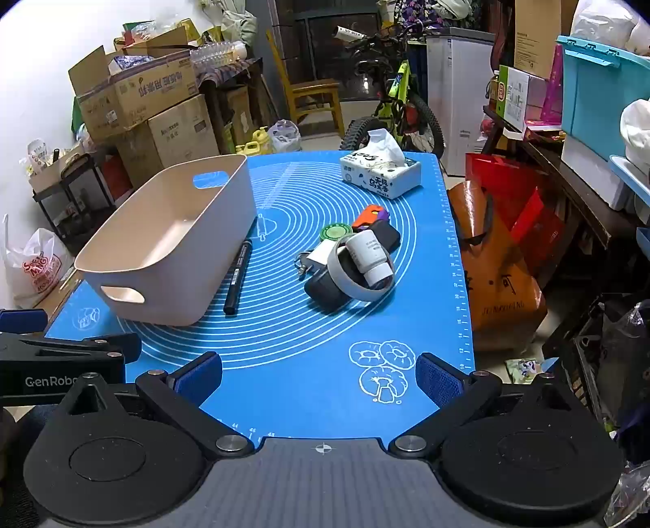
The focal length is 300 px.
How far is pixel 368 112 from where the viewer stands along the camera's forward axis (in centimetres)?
251.9

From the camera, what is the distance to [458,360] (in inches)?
11.50

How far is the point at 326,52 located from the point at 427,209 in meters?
3.016

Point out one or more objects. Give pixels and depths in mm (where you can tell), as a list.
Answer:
- grey ring (358,284)
- blue mat (309,366): 313 mm
- white bottle (372,258): 346 mm
- black pouch (325,288): 353 mm
- empty beige bin (171,248)
- tissue box (380,173): 500 mm

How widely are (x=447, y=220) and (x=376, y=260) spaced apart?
0.202 m

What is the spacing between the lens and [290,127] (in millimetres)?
1829

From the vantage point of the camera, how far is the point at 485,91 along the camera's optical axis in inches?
42.39

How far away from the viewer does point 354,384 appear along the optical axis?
0.292 meters

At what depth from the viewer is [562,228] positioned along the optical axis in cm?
64.2

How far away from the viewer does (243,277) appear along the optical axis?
0.424m

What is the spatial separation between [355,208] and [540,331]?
0.722 metres

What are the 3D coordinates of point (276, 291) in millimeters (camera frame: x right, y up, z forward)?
(-62, -8, 397)

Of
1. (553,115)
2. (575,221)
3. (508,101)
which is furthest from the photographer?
(508,101)

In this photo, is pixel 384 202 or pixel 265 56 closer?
pixel 384 202

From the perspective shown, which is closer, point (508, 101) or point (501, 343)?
point (501, 343)

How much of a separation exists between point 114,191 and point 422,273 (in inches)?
51.86

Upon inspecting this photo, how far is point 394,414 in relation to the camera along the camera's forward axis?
0.263 meters

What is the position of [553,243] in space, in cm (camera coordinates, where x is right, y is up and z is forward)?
(66.1, 12.0, 68.4)
